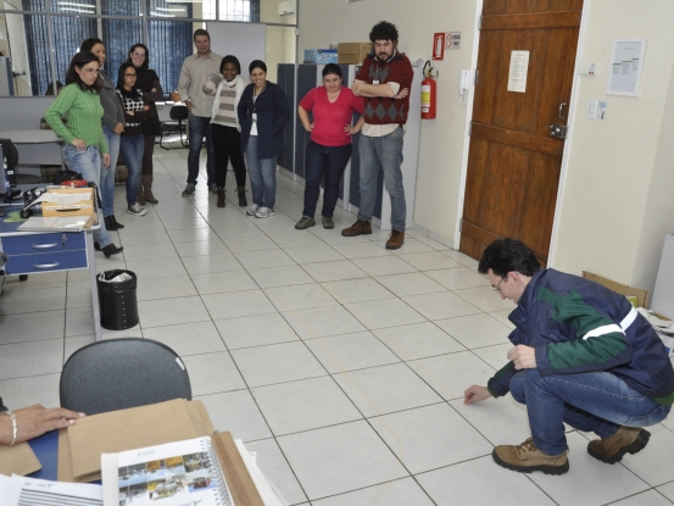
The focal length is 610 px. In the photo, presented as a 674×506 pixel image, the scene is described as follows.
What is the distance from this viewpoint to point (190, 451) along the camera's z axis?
4.08 ft

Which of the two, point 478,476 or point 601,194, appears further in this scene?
point 601,194

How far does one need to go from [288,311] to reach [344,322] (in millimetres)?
389

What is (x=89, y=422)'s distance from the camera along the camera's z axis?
4.64ft

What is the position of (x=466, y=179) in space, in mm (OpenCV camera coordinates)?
(1098, -622, 5161)

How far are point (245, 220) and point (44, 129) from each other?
240 cm

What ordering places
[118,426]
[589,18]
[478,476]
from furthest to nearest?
[589,18], [478,476], [118,426]

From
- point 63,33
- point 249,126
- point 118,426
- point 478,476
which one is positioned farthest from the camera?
point 63,33

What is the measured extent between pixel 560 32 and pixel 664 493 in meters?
2.92

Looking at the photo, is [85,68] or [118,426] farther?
[85,68]

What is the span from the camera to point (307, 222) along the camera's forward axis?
19.2ft

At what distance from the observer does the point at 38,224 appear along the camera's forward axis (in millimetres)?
3125

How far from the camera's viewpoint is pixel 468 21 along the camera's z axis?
4.89 metres

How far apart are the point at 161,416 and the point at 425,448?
1.53 meters

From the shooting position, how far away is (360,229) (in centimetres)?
568

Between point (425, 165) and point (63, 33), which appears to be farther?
point (63, 33)

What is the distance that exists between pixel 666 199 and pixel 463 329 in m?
1.41

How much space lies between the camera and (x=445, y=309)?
4.11m

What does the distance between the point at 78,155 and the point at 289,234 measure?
196cm

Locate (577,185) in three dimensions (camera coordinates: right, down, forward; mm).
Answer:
(1585, -442, 4002)

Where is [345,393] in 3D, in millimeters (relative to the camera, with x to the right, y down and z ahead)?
(43, 702, 3043)

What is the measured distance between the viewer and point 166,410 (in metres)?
1.44

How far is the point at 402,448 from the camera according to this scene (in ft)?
8.64
